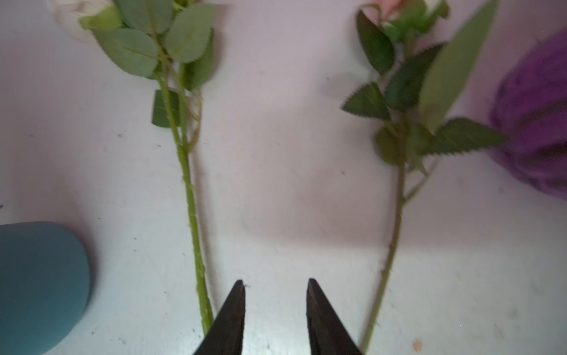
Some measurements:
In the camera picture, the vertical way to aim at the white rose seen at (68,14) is up.
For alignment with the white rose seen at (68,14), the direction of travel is left.
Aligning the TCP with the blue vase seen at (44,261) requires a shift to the left.
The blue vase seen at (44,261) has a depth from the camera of fourteen centimetres.
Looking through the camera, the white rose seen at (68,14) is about seventeen centimetres away.
